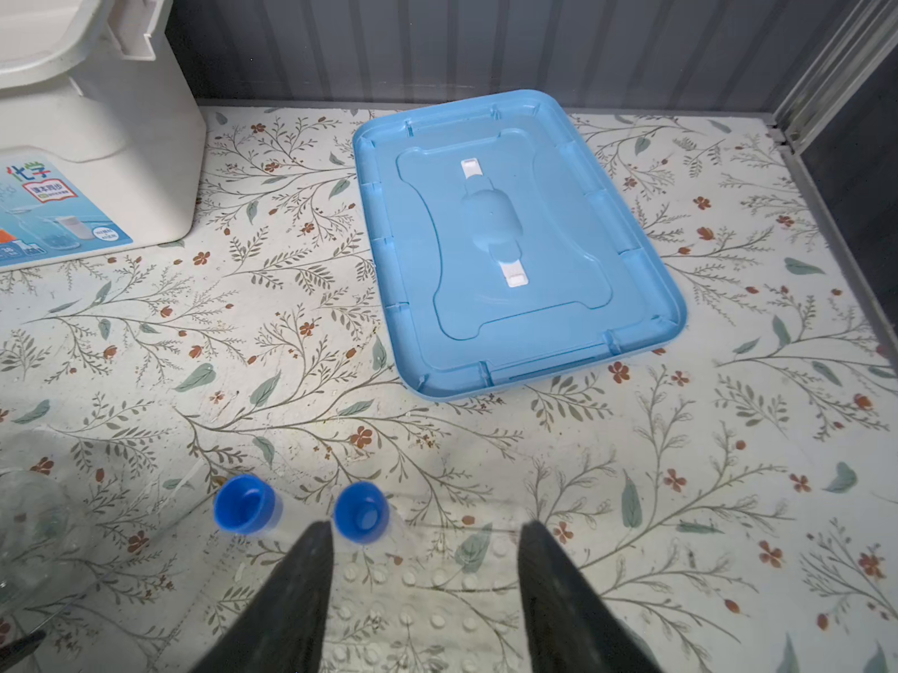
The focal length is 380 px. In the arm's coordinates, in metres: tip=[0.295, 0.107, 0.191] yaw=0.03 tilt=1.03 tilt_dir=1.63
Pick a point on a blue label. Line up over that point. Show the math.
Blue label: at (13, 216)
Spot straight below the gripper: (435, 567)
Error right in the image: about -0.350 m
Error up in the image: about 0.240 m
Image right, in the arm's axes = (cos(yaw), sin(yaw)) = (cos(0.03), sin(0.03)) = (1.000, 0.030)
Image up, in the arm's axes = (-sin(yaw), cos(yaw)) = (-0.030, 1.000)
Move = error right * image right + error up * image up = -0.350 * (1.000, 0.030) + 0.240 * (-0.030, 1.000) = (-0.357, 0.229) m
New position = tip + move = (0.295, 0.107) + (-0.357, 0.229) = (-0.062, 0.336) m
Length of the move = sqrt((-0.357)^2 + 0.229^2) = 0.424 m
Lined up before the move (within 0.02 m)? 0.424 >= 0.02, so no
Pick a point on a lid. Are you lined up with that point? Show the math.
Lid: at (515, 244)
Spot straight below the gripper: (435, 567)
Error right in the image: about 0.080 m
Error up in the image: about 0.245 m
Image right, in the arm's axes = (cos(yaw), sin(yaw)) = (cos(0.03), sin(0.03)) = (1.000, 0.030)
Image up, in the arm's axes = (-sin(yaw), cos(yaw)) = (-0.030, 1.000)
Move = error right * image right + error up * image up = 0.080 * (1.000, 0.030) + 0.245 * (-0.030, 1.000) = (0.073, 0.247) m
New position = tip + move = (0.295, 0.107) + (0.073, 0.247) = (0.368, 0.354) m
Length of the move = sqrt(0.073^2 + 0.247^2) = 0.258 m
Lined up (within 0.02 m)? 0.258 >= 0.02, so no
